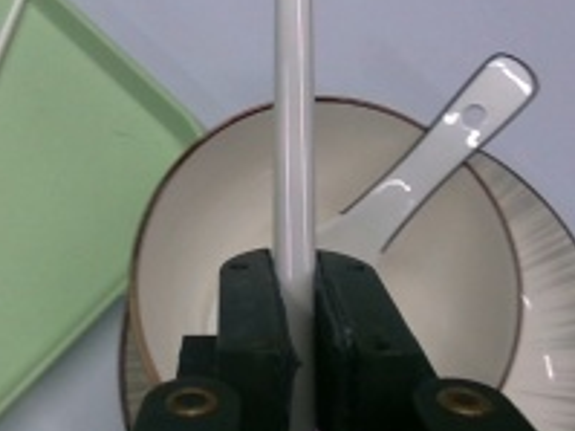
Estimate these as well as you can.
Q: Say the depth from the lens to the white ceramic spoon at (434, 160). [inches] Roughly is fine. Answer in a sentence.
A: The camera is 8 inches from the white ceramic spoon at (434, 160).
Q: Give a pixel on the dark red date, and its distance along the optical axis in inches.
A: This image doesn't seem to have a dark red date in it.
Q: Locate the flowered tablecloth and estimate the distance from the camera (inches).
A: I'd need a view that shows the flowered tablecloth, and this one doesn't.
